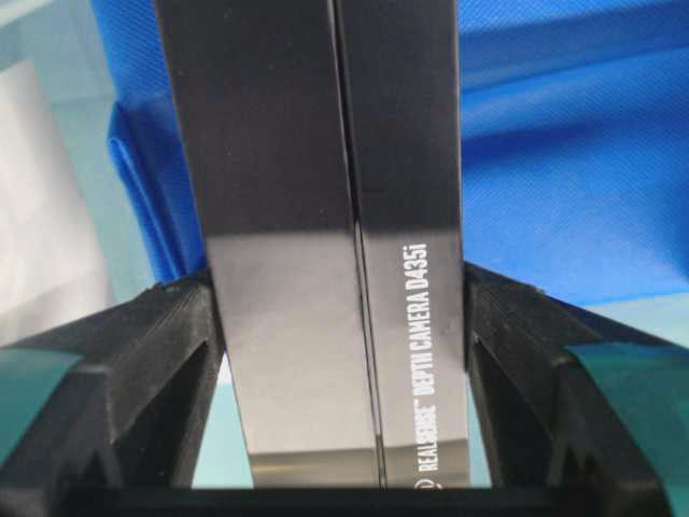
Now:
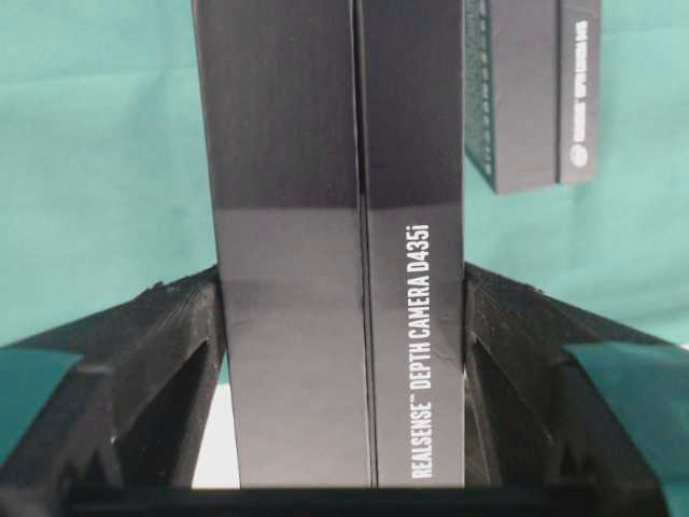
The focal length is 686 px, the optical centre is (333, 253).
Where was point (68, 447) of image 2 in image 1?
on the gripper
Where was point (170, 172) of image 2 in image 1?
out of view
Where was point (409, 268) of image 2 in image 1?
moved
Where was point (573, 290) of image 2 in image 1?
out of view
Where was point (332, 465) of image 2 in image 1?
out of view
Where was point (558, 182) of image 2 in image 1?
out of view
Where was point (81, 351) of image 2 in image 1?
on the gripper
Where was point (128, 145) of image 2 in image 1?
out of view
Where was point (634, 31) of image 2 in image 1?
out of view
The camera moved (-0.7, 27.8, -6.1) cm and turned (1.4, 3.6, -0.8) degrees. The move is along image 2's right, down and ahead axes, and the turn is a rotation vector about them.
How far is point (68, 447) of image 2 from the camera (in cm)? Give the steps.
Same point in image 1: it moves with the camera, so can't triangulate
Estimated depth ≈ 8.1 cm
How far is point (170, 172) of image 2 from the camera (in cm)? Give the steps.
Same point in image 1: out of view, so can't triangulate
Estimated depth ≈ 42.8 cm
